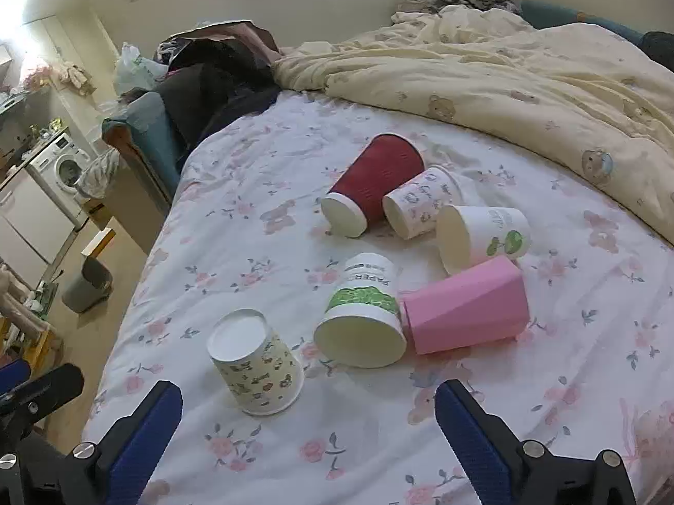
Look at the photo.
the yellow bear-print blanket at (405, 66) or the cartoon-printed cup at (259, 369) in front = the cartoon-printed cup
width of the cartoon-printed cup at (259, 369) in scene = 5 centimeters
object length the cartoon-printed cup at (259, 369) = 9 centimeters
